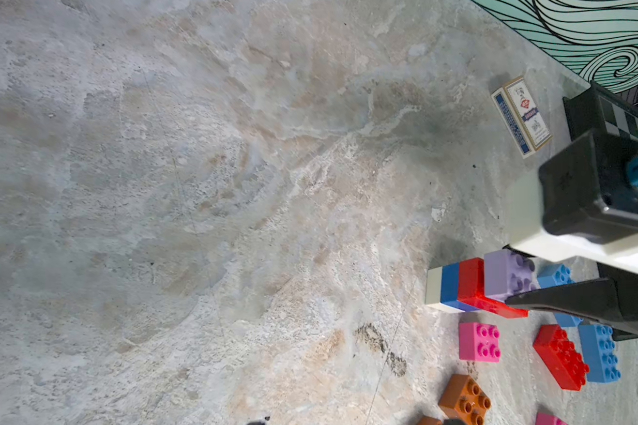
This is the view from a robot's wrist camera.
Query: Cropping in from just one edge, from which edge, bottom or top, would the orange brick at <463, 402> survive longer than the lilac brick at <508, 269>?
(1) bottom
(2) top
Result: (2) top
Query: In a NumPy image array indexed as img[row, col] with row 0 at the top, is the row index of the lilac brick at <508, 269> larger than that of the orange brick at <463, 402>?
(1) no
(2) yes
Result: (1) no
